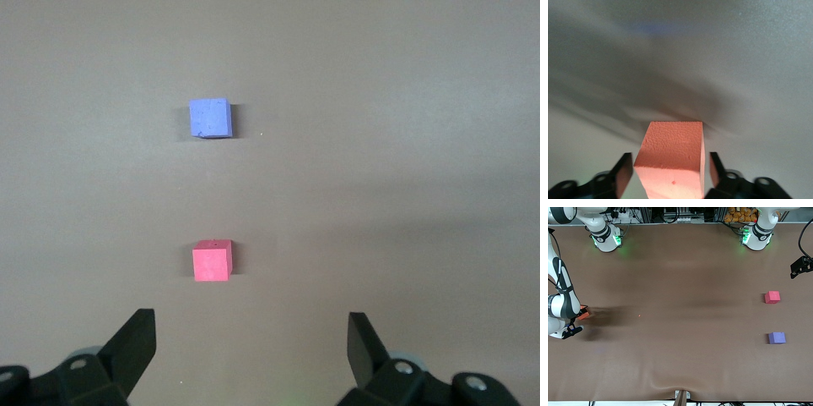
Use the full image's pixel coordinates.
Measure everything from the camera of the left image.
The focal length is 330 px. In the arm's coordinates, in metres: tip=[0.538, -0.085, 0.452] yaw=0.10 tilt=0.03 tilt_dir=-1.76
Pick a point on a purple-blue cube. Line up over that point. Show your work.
Purple-blue cube: pixel (209, 116)
Going straight down, the gripper lands at: (269, 210)
Error right in the picture ≈ -0.092 m
Error up in the picture ≈ 0.166 m
Picture right, in the arm's axes = (cos(yaw), sin(yaw)) = (cos(0.10), sin(0.10)) = (0.995, 0.100)
Picture up, in the arm's axes = (-sin(yaw), cos(yaw)) = (-0.100, 0.995)
Move = error right × picture right + error up × picture up = -0.092 × (0.995, 0.100) + 0.166 × (-0.100, 0.995) = (-0.108, 0.156) m
Goal = tip + move = (0.538, -0.085) + (-0.108, 0.156) = (0.430, 0.071) m
Distance to move = √((-0.108)² + 0.156²) = 0.190 m
Lined up to begin with (within 0.02 m)? 0.190 ≥ 0.02, so no
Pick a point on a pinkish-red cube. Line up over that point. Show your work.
Pinkish-red cube: pixel (212, 259)
Going straight down, the gripper lands at: (269, 210)
Error right in the picture ≈ -0.101 m
Error up in the picture ≈ -0.076 m
Picture right, in the arm's axes = (cos(yaw), sin(yaw)) = (cos(0.10), sin(0.10)) = (0.995, 0.100)
Picture up, in the arm's axes = (-sin(yaw), cos(yaw)) = (-0.100, 0.995)
Move = error right × picture right + error up × picture up = -0.101 × (0.995, 0.100) + (-0.076) × (-0.100, 0.995) = (-0.093, -0.086) m
Goal = tip + move = (0.538, -0.085) + (-0.093, -0.086) = (0.445, -0.171) m
Distance to move = √((-0.093)² + (-0.086)²) = 0.127 m
Lined up to begin with (within 0.02 m)? 0.127 ≥ 0.02, so no
